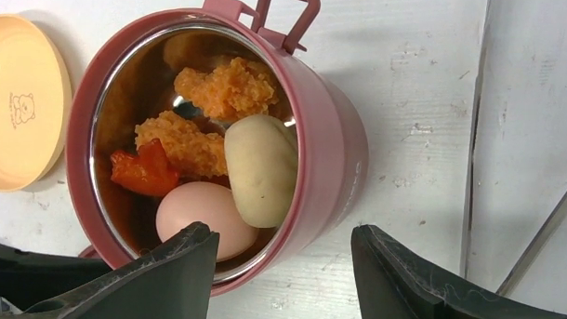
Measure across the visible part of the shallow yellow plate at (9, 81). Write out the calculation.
Actual size ≈ 20.0 cm
Edges: (10, 15), (10, 190)
Apparent size = 190 - 15 = 175 px
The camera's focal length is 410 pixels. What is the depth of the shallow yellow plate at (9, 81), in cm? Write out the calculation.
Distance = focal length * actual size / apparent size = 410 * 20.0 / 175 = 46.9 cm
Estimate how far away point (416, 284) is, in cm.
8.6
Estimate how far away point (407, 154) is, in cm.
31.3
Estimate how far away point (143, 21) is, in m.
0.201
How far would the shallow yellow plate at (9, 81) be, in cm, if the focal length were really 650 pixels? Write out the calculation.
Distance = focal length * actual size / apparent size = 650 * 20.0 / 175 = 74.3 cm
